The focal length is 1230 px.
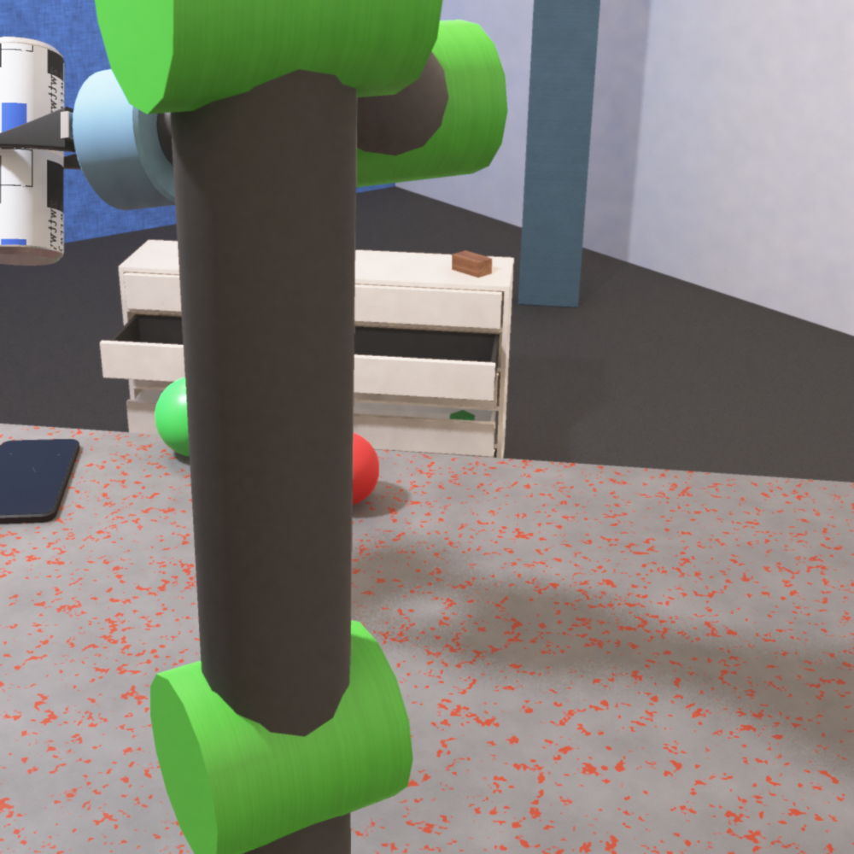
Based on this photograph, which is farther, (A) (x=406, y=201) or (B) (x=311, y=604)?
(A) (x=406, y=201)

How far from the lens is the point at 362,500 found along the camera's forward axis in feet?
3.40

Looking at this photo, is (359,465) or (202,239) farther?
(359,465)

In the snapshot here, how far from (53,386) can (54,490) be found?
2.09 metres

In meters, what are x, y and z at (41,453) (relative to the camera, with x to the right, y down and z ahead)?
(-0.348, 0.024, 1.110)

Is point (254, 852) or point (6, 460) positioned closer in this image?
point (254, 852)

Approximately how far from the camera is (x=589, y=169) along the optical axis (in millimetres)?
4114

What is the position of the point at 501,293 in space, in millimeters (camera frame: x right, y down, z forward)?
(147, -263, 2420)

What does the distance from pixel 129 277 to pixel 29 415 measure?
58.6 cm

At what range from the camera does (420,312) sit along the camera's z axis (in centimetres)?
244.8

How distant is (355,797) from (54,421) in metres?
2.47

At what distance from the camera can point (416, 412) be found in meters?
2.70

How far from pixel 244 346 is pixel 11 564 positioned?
0.60 meters

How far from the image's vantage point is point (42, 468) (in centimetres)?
108.4

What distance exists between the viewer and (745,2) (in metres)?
3.48

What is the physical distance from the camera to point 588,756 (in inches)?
29.91

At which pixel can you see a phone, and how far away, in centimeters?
(34, 478), 106.6 centimeters

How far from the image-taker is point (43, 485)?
3.460ft
